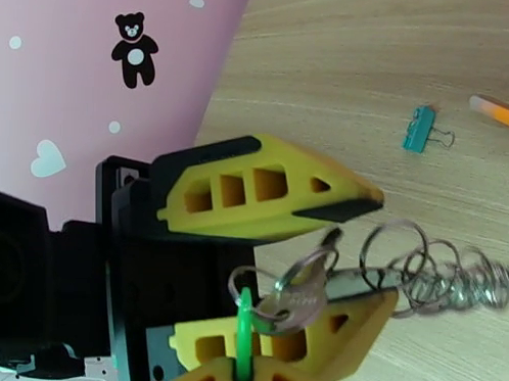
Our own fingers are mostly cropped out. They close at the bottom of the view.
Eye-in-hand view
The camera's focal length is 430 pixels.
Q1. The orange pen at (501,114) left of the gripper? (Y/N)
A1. N.

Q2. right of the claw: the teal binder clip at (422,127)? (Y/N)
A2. Y.

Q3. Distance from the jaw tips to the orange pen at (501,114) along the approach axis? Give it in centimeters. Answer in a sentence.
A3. Along the gripper's pointing direction, the orange pen at (501,114) lies ahead of the fingertips by 30.3 centimeters.

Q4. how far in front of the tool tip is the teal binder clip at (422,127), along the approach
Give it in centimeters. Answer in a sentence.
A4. Along where the gripper points, the separation between its tips and the teal binder clip at (422,127) is 36.5 centimeters.

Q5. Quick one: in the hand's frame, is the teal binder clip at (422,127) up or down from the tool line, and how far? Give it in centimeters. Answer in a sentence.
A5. The up/down offset of the teal binder clip at (422,127) from the tool axis, in the gripper frame, is 8.7 centimeters down.

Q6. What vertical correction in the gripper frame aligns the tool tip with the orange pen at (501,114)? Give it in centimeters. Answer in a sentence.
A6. The TCP, moving up or down in the gripper's own frame to center on the orange pen at (501,114), needs to go 4.5 centimeters down.

